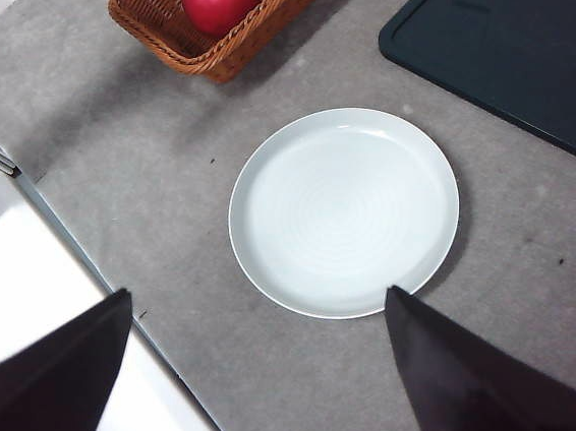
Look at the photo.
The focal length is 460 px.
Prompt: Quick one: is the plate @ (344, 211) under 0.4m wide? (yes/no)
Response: yes

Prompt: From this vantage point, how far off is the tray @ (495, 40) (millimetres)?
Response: 405

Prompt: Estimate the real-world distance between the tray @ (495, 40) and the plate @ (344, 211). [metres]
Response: 0.204

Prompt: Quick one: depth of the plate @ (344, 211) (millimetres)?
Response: 384

